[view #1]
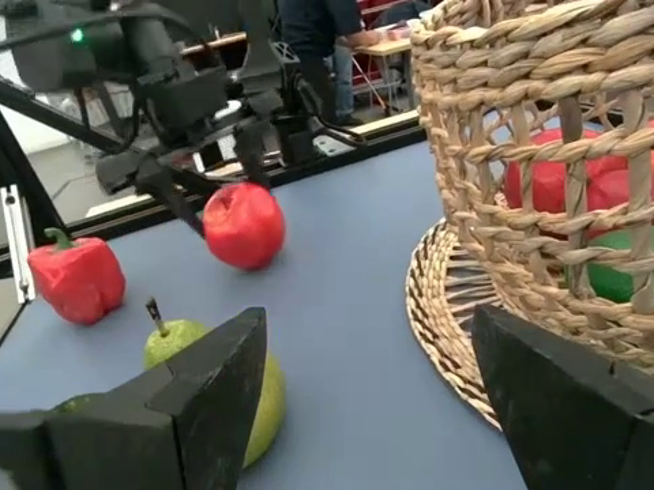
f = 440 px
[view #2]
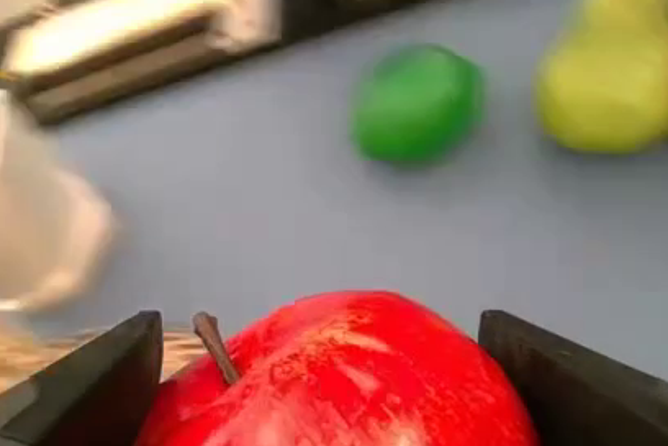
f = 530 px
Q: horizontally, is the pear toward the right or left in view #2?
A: right
